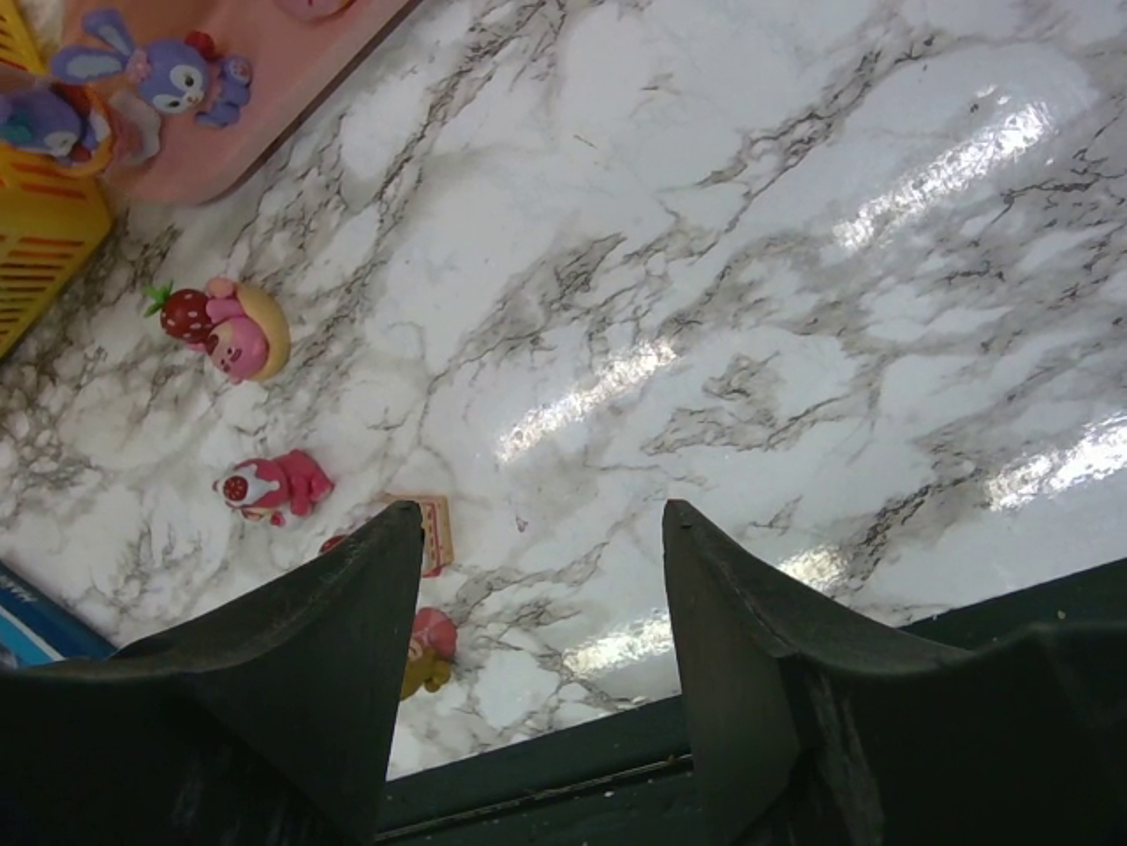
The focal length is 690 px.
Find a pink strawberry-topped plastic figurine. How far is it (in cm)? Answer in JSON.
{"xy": [265, 489], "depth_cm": 37.7}
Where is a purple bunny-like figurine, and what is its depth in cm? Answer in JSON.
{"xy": [169, 71], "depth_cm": 32.8}
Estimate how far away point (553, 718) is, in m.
0.372
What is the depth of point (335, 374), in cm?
40.7
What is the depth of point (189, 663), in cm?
6.8
